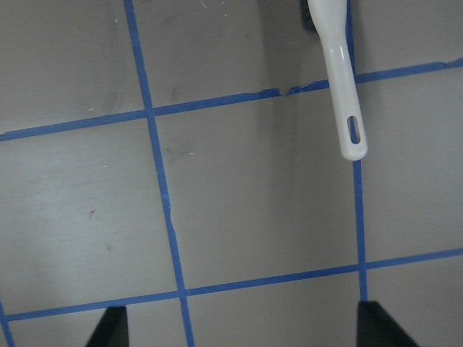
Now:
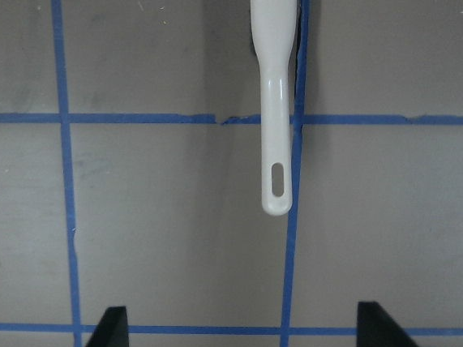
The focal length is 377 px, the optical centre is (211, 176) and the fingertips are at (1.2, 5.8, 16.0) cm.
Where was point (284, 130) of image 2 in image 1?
[351, 88]
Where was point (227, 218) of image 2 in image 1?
[300, 175]
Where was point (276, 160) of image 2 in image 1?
[349, 113]
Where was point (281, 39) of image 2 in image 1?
[337, 9]
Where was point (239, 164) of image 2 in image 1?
[305, 126]
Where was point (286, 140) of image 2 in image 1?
[355, 96]
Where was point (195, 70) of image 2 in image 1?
[256, 52]
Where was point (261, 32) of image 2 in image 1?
[318, 6]
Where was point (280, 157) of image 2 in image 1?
[352, 111]
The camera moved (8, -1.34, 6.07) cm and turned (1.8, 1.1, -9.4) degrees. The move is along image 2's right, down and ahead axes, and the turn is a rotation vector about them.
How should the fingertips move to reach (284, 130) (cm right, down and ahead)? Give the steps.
Match in image 1: (351, 88)
Lens distortion: small
Without the rotation = (351, 88) rotated by (-1.8, -1.1, 9.4) degrees = (353, 124)
Shift in x = 353 - 284 = 69 px
Pixels from centre = 353 - 211 = 142 px
Depth = (focal length * move right - pixels from centre * move ahead) / shift = (377 * 8 - 142 * 6.07) / 69 = (3016 - 861.94) / 69 = 2154.06 / 69 = 31.2 cm
Right of the camera = (x - centre x) * depth / focal length = (284 - 211) * 31.2 / 377 = 6.0 cm
Down from the camera = (y - centre y) * depth / focal length = (130 - 176) * 31.2 / 377 = -3.8 cm
Offset = (right, down, depth) - fingertips = (6.0, -3.8, 31.2) - (1.2, 5.8, 16.0) = (4.8, -9.6, 15.2) cm
Would the fingertips close on that exact spot? no
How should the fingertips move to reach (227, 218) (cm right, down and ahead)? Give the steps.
Match in image 1: (300, 175)
Lens distortion: small
Without the rotation = (300, 175) rotated by (-1.8, -1.1, 9.4) degrees = (291, 201)
Shift in x = 291 - 227 = 64 px
Pixels from centre = 291 - 211 = 80 px
Depth = (focal length * move right - pixels from centre * move ahead) / shift = (377 * 8 - 80 * 6.07) / 64 = (3016 - 485.6) / 64 = 2530.4 / 64 = 39.5 cm
Right of the camera = (x - centre x) * depth / focal length = (227 - 211) * 39.5 / 377 = 1.7 cm
Down from the camera = (y - centre y) * depth / focal length = (218 - 176) * 39.5 / 377 = 4.4 cm
Offset = (right, down, depth) - fingertips = (1.7, 4.4, 39.5) - (1.2, 5.8, 16.0) = (0.5, -1.4, 23.5) cm
Would the fingertips close on that exact spot? no
